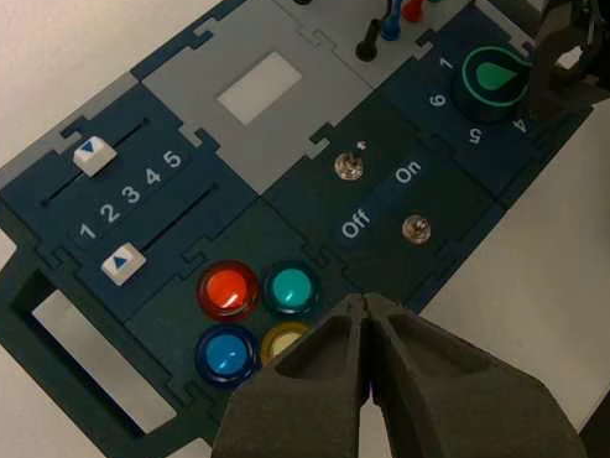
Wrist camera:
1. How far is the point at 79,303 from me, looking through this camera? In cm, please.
Roughly 27.7 cm.
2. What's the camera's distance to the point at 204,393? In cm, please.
Roughly 27.1 cm.
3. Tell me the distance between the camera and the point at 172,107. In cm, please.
Roughly 31.1 cm.
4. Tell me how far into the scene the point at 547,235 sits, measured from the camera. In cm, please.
Roughly 40.4 cm.
